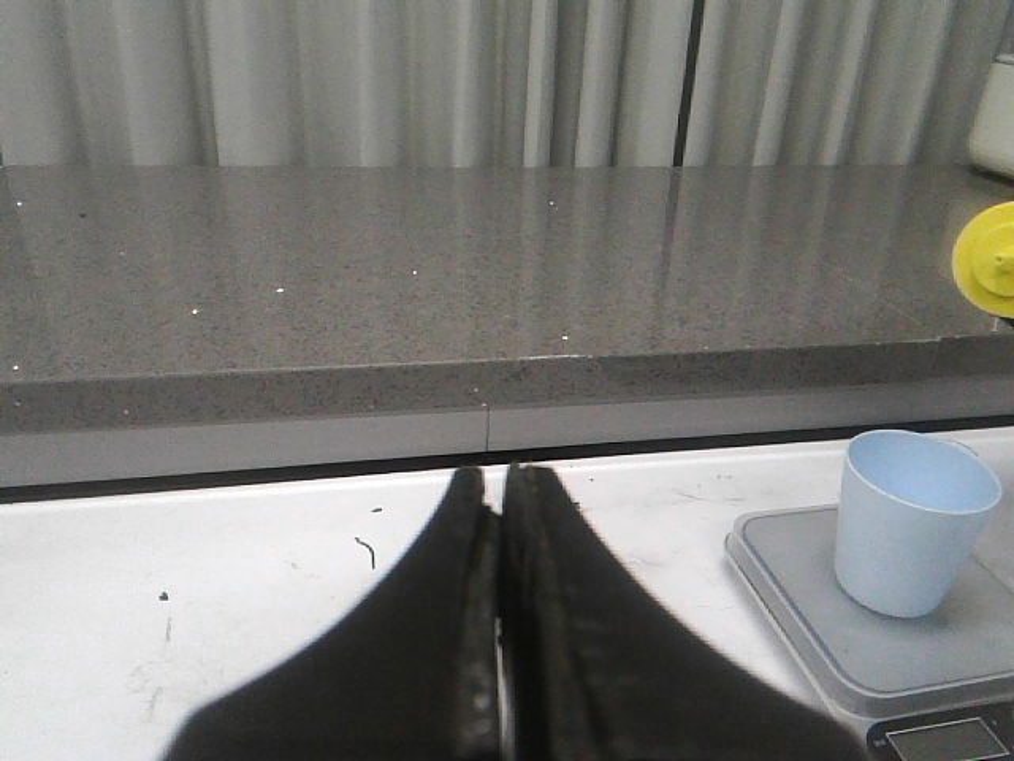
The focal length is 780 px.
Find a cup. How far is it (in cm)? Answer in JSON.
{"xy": [903, 484], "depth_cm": 44.3}
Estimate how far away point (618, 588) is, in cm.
8.1
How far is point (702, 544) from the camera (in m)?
0.540
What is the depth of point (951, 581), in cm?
42.2
